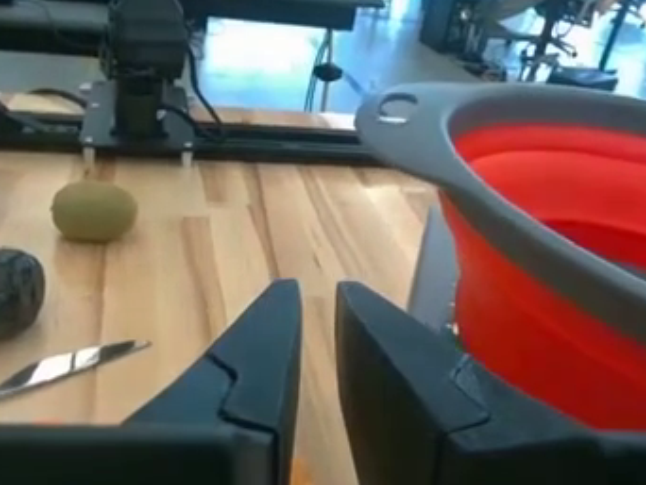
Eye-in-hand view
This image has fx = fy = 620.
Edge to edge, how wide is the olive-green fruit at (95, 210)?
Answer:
0.071m
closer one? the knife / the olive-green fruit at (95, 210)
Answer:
The knife
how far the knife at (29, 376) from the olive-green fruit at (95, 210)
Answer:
0.166m
